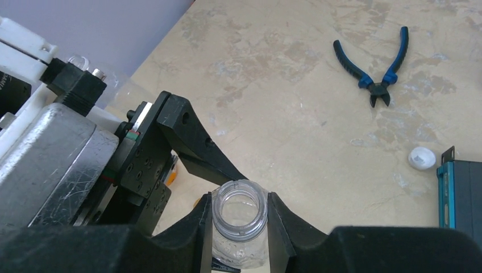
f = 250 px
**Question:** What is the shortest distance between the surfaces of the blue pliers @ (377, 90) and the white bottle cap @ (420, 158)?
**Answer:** Around 7.8 centimeters

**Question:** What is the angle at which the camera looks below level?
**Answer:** Around 61°

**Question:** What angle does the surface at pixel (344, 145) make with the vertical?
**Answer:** Around 90°

